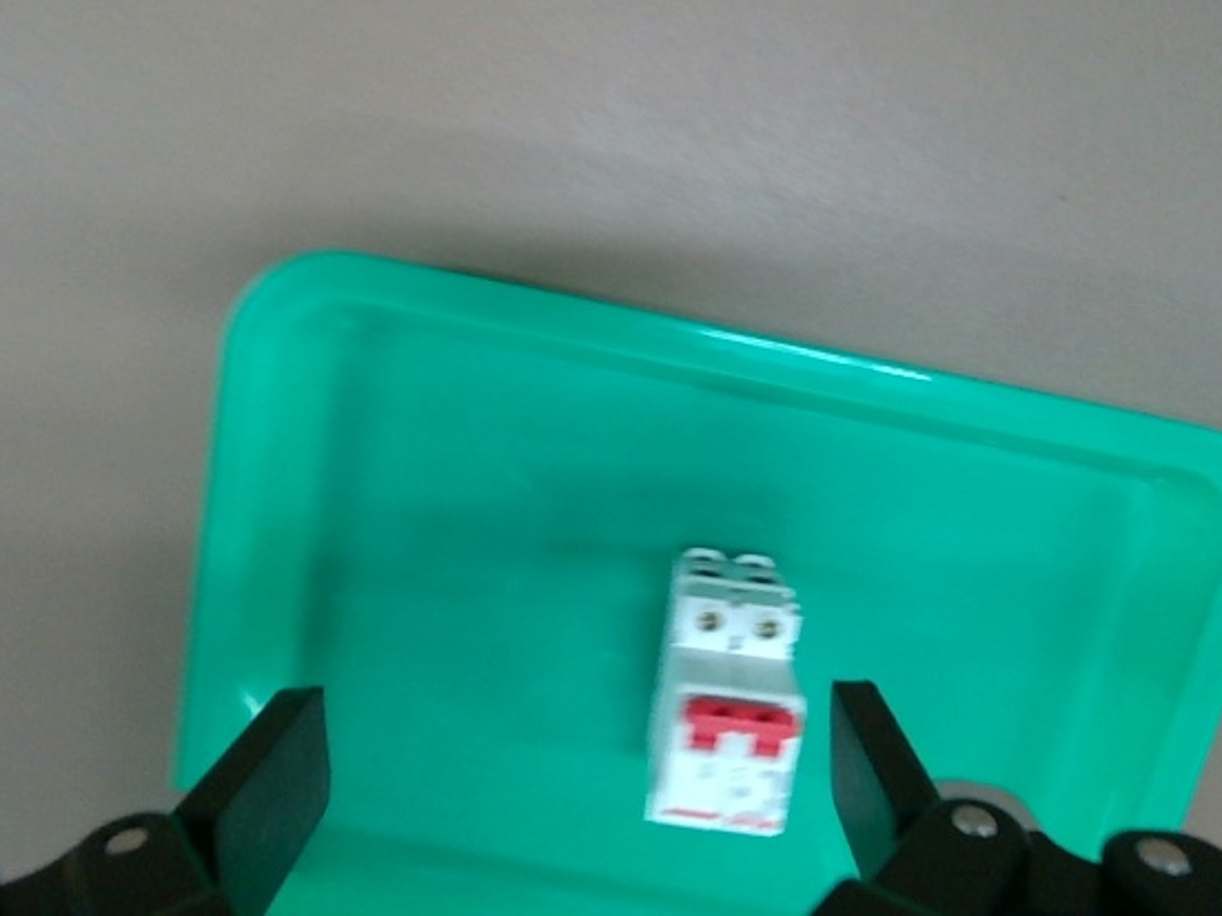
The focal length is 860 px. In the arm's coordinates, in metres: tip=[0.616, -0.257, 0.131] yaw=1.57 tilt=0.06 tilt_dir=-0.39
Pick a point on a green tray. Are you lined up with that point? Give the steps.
Green tray: at (469, 466)
Going straight down, the gripper lands at: (608, 494)
Error right in the image ≈ -0.047 m
Error up in the image ≈ 0.011 m
Image right, in the arm's axes = (cos(yaw), sin(yaw)) = (cos(1.57), sin(1.57)) = (0.001, 1.000)
Image up, in the arm's axes = (-sin(yaw), cos(yaw)) = (-1.000, 0.001)
Move = error right × image right + error up × image up = -0.047 × (0.001, 1.000) + 0.011 × (-1.000, 0.001) = (-0.011, -0.047) m
Target = tip + move = (0.616, -0.257) + (-0.011, -0.047) = (0.605, -0.304) m
Length of the move = √((-0.011)² + (-0.047)²) = 0.048 m
Lined up (within 0.02 m)? 0.048 ≥ 0.02, so no
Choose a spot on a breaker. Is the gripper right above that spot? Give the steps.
Breaker: at (730, 710)
Going straight down, the gripper lands at: (608, 494)
Error right in the image ≈ 0.036 m
Error up in the image ≈ -0.042 m
Image right, in the arm's axes = (cos(yaw), sin(yaw)) = (cos(1.57), sin(1.57)) = (0.001, 1.000)
Image up, in the arm's axes = (-sin(yaw), cos(yaw)) = (-1.000, 0.001)
Move = error right × image right + error up × image up = 0.036 × (0.001, 1.000) + (-0.042) × (-1.000, 0.001) = (0.042, 0.036) m
Target = tip + move = (0.616, -0.257) + (0.042, 0.036) = (0.658, -0.221) m
Length of the move = √(0.042² + 0.036²) = 0.055 m
Lined up (within 0.02 m)? 0.055 ≥ 0.02, so no
